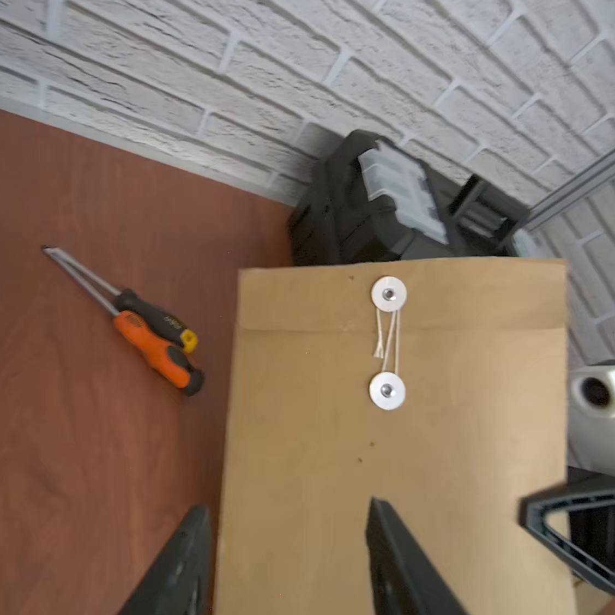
| tool tip to the paper at pixel (470,448) along axis | 10.1 cm. |
| finger-to-orange screwdriver at pixel (146,325) gap | 30.8 cm. |
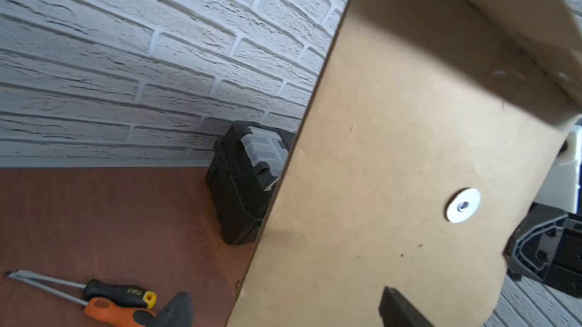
| tool tip to the white disc at pixel (464,204) along axis | 7.2 cm. |
| finger-to-black toolbox at pixel (251,150) gap | 36.5 cm. |
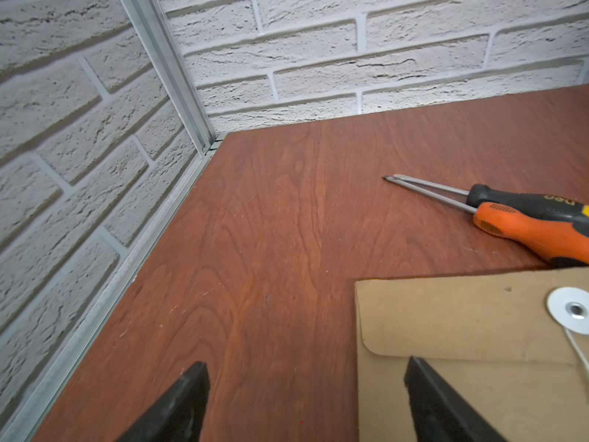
| tool tip to the orange screwdriver at pixel (570,244) along axis | 8.1 cm. |
| finger-to-black-and-yellow screwdriver at pixel (548,207) gap | 20.9 cm. |
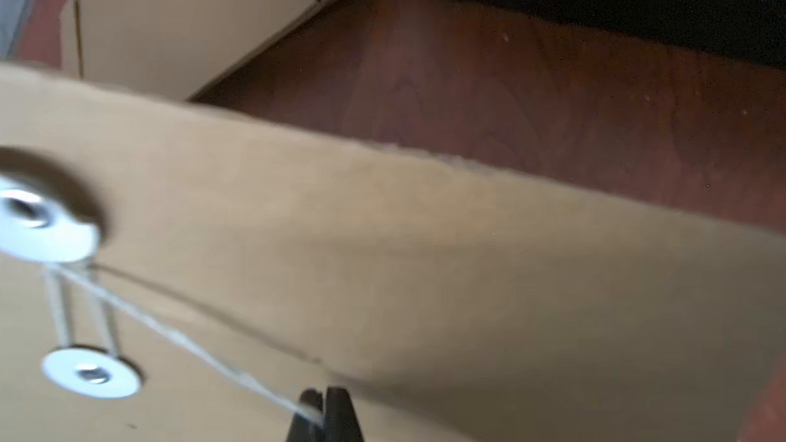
| tool tip to the white disc at pixel (88,372) along axis | 1.6 cm. |
